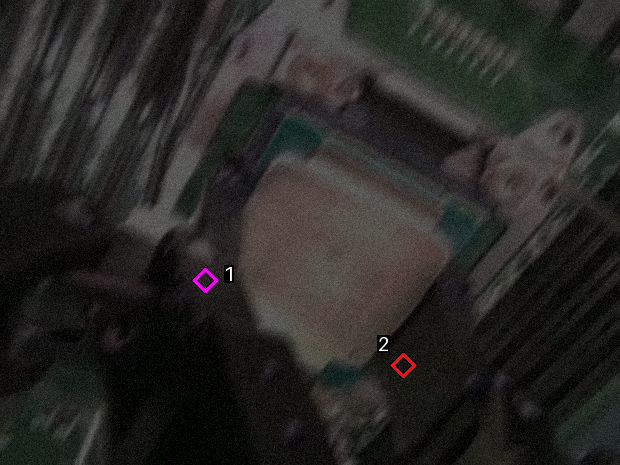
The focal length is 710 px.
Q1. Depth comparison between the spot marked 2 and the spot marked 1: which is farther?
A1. The spot marked 2

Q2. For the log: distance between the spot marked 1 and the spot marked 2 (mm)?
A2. 59 mm

